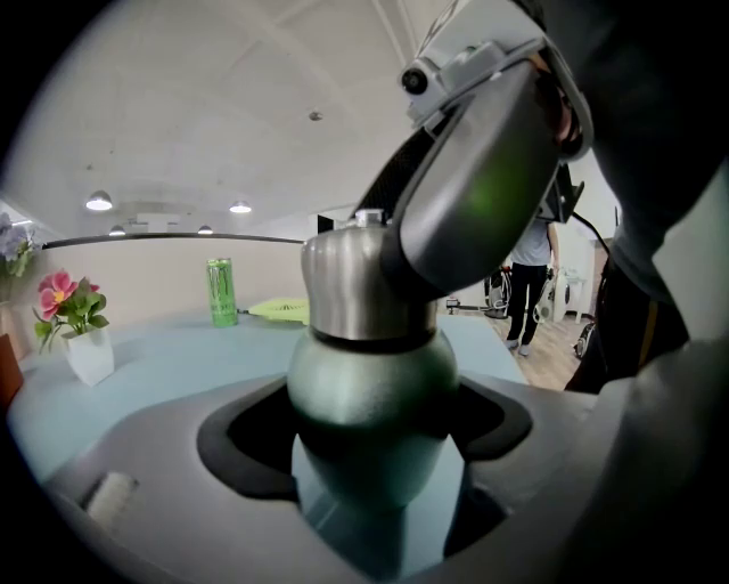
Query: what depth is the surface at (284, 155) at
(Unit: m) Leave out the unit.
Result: 3.331
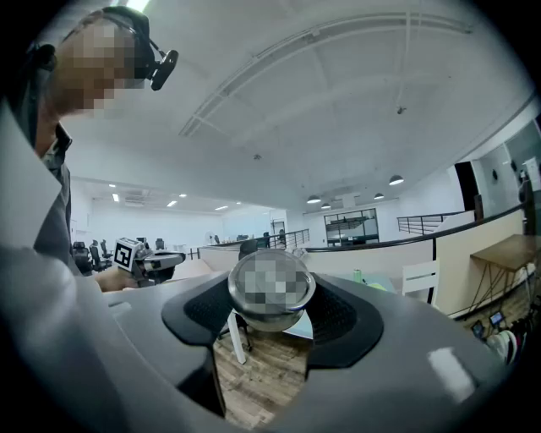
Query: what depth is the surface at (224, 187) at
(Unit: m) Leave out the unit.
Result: 3.304
